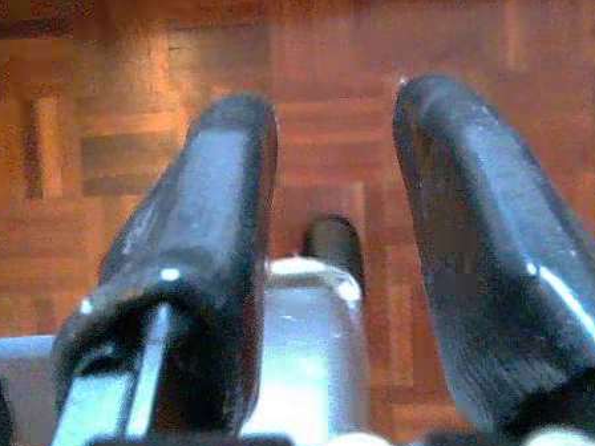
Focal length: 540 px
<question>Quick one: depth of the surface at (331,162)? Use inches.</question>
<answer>The surface at (331,162) sits about 26.4 in away.</answer>
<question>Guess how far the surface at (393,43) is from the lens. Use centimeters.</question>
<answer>It's 64.2 cm away.</answer>
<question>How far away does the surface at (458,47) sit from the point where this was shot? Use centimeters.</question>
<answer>Around 63.5 cm.</answer>
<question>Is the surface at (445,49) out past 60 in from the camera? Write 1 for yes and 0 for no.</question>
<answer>0</answer>
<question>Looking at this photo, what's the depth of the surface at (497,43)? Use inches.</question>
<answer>I'd estimate 24.8 in.</answer>
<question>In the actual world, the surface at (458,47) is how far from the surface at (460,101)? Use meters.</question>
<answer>The distance is about 0.621 m.</answer>
